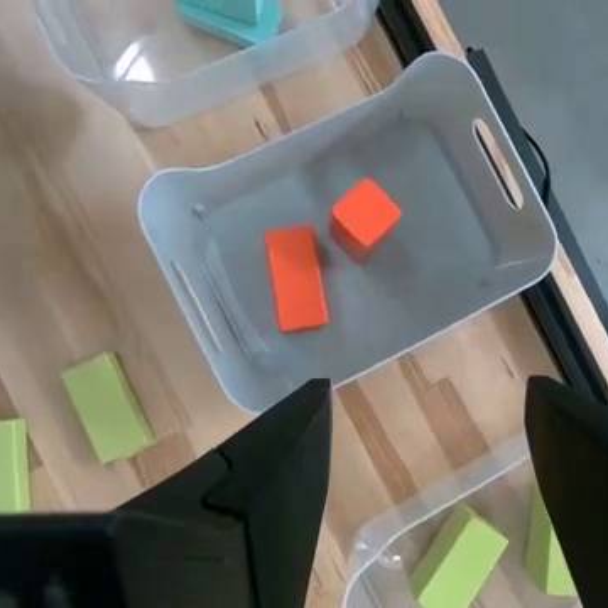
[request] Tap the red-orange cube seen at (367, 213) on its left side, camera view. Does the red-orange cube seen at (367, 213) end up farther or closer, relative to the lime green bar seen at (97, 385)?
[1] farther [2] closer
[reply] 1
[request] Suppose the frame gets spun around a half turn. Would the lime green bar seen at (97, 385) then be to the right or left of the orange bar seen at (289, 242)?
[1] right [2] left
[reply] 1
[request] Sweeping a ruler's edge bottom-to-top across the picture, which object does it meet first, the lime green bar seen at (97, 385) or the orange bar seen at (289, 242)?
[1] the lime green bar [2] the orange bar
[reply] 1
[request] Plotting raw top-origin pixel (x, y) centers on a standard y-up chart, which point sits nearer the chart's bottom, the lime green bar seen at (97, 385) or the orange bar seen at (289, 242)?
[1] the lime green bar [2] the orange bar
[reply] 2
